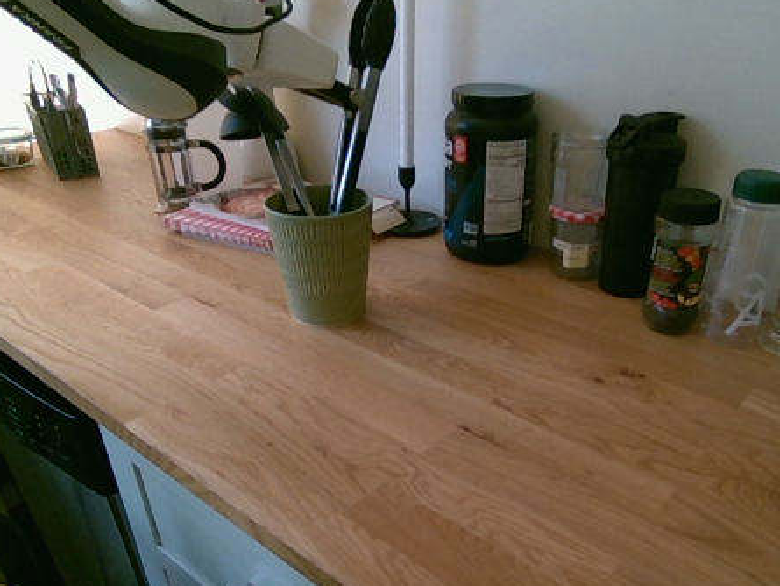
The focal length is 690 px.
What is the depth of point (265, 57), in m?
0.636
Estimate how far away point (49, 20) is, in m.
0.457
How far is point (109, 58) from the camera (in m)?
0.493
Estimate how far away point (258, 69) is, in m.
0.639
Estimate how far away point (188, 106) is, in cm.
54.5
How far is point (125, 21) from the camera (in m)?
0.476
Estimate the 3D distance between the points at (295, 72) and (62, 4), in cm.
23.8
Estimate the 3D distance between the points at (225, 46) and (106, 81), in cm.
14.4
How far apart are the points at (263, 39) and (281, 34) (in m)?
0.017
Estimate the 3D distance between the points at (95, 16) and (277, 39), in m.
0.207
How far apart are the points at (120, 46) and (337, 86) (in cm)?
33.0
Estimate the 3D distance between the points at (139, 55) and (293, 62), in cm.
18.3
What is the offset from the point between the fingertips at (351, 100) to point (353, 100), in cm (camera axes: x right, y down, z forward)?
0.3, 0.3, -0.8
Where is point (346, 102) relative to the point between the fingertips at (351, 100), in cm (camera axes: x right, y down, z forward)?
-0.4, 0.8, -1.6
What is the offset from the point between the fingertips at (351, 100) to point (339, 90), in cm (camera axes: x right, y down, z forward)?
-1.0, 0.0, -3.0
